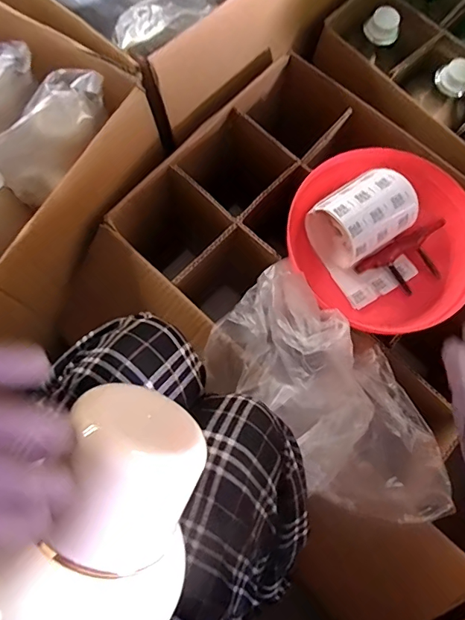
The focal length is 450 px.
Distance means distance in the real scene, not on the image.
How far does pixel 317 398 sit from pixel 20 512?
13.89 inches

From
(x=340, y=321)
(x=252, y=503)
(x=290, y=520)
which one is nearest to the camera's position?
(x=252, y=503)

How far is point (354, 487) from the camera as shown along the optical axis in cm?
49.7

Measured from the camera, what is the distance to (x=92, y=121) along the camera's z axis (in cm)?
57.9

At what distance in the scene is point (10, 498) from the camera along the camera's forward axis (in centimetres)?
20.5

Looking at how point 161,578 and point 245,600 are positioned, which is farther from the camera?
point 245,600

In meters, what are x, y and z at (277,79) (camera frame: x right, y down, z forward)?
(0.068, -0.350, 0.681)

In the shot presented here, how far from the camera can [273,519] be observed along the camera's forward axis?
1.132 ft

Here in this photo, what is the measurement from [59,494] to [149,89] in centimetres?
50.7

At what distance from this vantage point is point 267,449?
32.7 cm

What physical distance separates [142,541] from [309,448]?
254 millimetres

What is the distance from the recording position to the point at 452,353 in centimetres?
39.9

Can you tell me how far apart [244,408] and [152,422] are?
4.12 inches

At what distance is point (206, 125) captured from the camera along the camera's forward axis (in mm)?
612

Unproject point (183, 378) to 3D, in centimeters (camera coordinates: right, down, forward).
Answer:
(-3.7, 5.2, 33.8)

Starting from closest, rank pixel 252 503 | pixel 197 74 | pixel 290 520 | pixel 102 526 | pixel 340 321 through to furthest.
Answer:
1. pixel 102 526
2. pixel 252 503
3. pixel 290 520
4. pixel 340 321
5. pixel 197 74

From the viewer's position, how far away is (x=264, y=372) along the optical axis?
20.25 inches

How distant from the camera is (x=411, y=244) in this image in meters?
0.56

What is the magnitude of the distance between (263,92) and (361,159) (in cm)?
21.2

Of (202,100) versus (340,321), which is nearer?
(340,321)

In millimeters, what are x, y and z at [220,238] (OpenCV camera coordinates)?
(-15, -91, 574)

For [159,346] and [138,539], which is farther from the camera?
[159,346]
